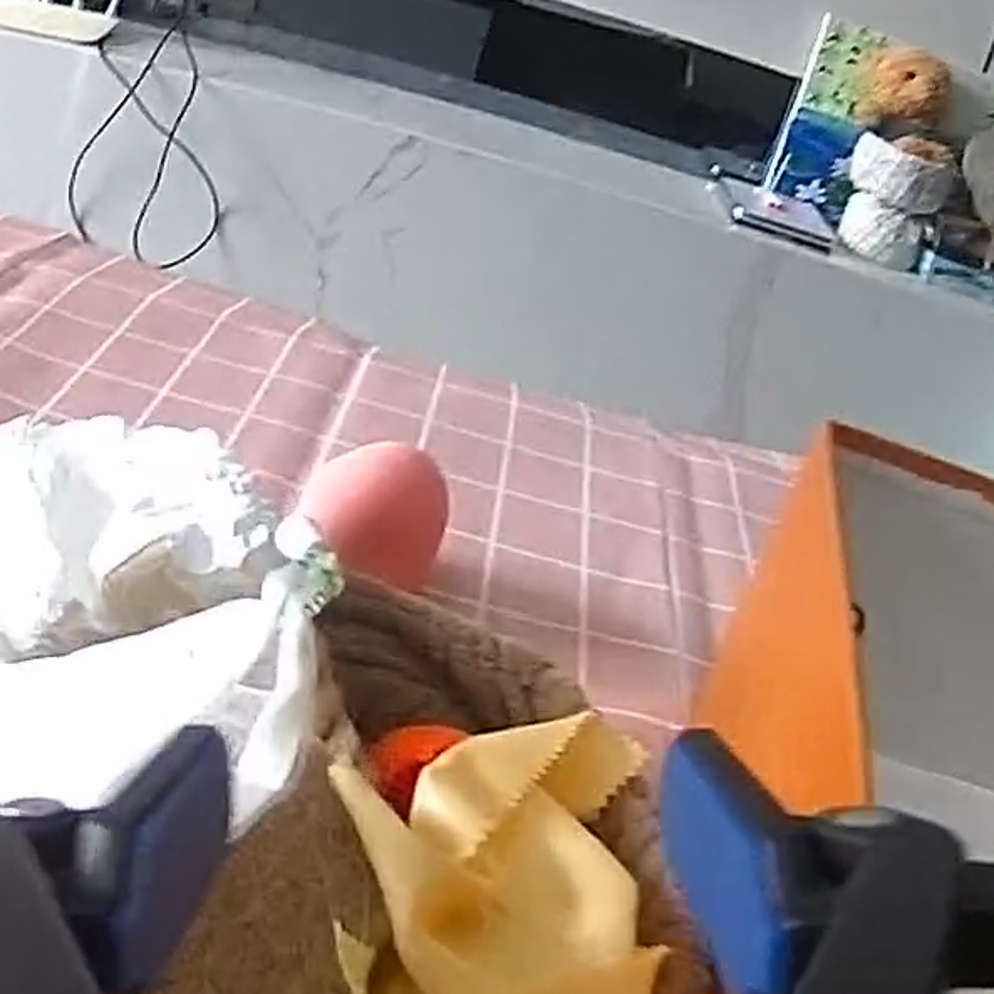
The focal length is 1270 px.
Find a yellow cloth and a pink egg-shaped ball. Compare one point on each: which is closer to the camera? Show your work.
Yellow cloth: pixel (508, 905), depth ≈ 25.2 cm
Pink egg-shaped ball: pixel (383, 503), depth ≈ 43.3 cm
Depths: 25.2 < 43.3
Closer to the camera: yellow cloth
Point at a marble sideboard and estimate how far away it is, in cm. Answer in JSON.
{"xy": [408, 201], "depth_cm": 159.3}
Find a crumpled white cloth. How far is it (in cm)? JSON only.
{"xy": [72, 537], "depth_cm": 32.0}
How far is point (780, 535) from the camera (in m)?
0.388
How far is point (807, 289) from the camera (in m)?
1.583
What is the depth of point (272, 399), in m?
0.564
